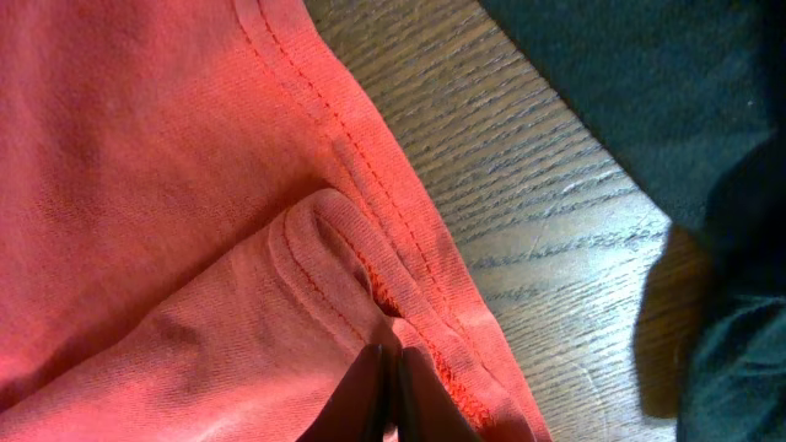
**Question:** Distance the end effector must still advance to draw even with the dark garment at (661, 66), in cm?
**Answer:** 2.4 cm.

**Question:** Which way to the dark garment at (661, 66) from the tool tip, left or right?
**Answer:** Right.

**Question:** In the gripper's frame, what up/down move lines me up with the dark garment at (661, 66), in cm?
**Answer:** Up 6.5 cm.

